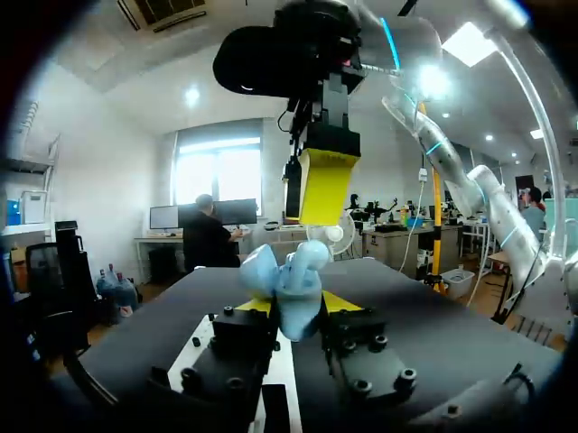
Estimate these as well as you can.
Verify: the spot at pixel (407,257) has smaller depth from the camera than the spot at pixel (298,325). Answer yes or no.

No.

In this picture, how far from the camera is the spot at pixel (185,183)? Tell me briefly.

The depth is 276 cm.

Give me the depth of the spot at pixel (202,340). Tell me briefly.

About 22 cm from the camera.

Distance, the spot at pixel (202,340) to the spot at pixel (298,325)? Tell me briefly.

23 cm or so.

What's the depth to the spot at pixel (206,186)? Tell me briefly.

Estimated at 279 cm.

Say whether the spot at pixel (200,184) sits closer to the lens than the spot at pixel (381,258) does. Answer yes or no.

No.

